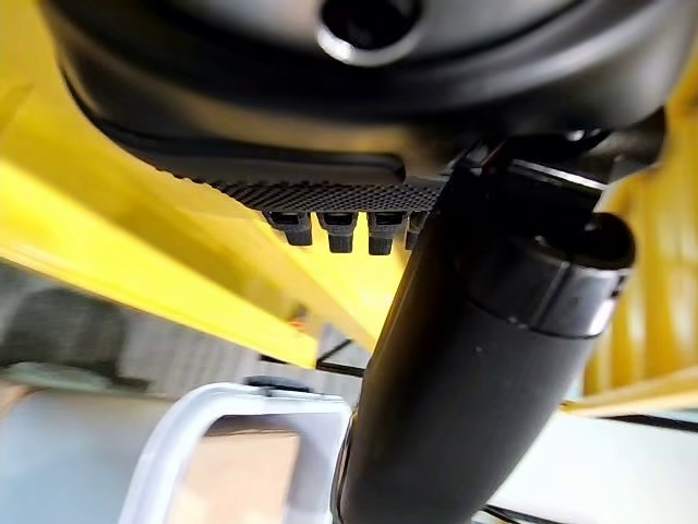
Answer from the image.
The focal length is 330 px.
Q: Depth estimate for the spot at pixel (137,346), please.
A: About 69.3 cm
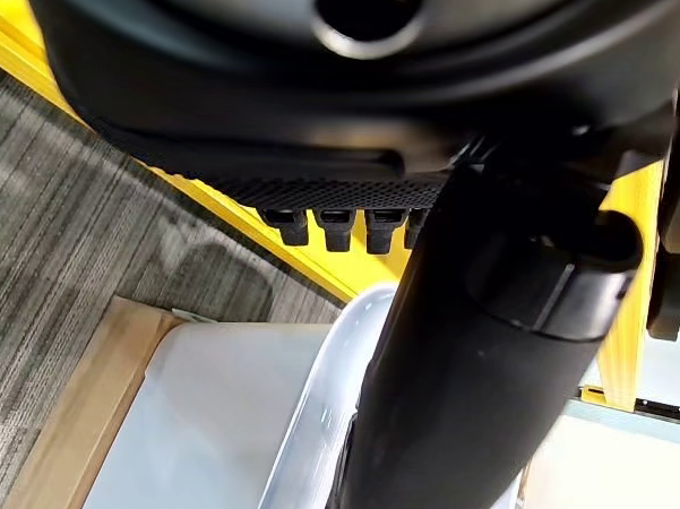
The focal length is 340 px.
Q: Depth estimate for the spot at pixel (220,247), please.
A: About 62.2 cm
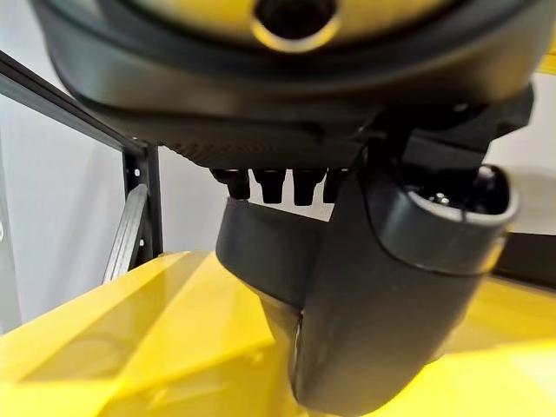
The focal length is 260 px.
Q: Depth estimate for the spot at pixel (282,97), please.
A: About 4.9 cm
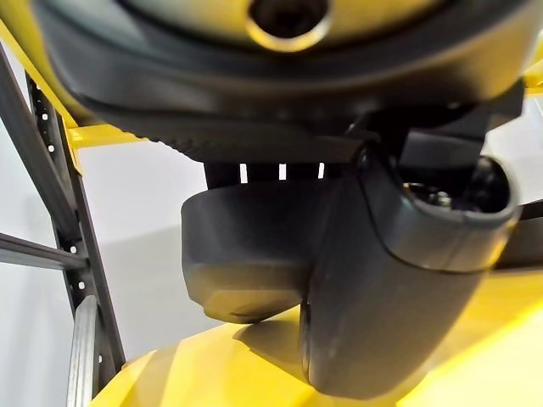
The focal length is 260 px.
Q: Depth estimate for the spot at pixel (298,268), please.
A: About 9.0 cm
